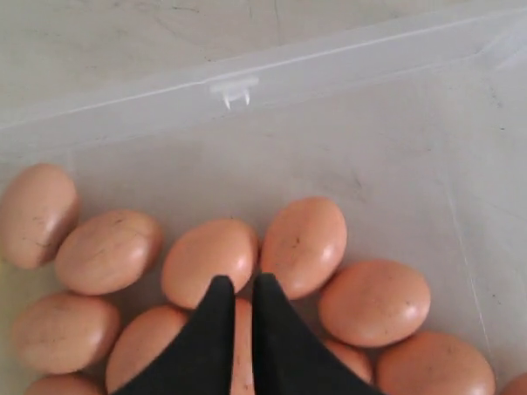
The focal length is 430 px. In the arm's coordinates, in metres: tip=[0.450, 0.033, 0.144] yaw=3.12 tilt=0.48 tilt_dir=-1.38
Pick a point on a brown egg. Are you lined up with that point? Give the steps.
Brown egg: pixel (37, 213)
Going straight down, the gripper lands at: (263, 273)
Offset right in the picture ≈ -0.120 m
Offset up in the picture ≈ 0.029 m
Picture right, in the arm's axes = (cos(yaw), sin(yaw)) = (cos(3.12), sin(3.12)) = (-1.000, 0.022)
Picture up, in the arm's axes = (-sin(yaw), cos(yaw)) = (-0.022, -1.000)
Move = offset right × picture right + offset up × picture up = -0.120 × (-1.000, 0.022) + 0.029 × (-0.022, -1.000) = (0.119, -0.032) m
Goal = tip + move = (0.450, 0.033) + (0.119, -0.032) = (0.569, 0.001) m
Distance to move = √(0.119² + (-0.032)²) = 0.123 m
Lined up (within 0.02 m)? 0.123 ≥ 0.02, so no
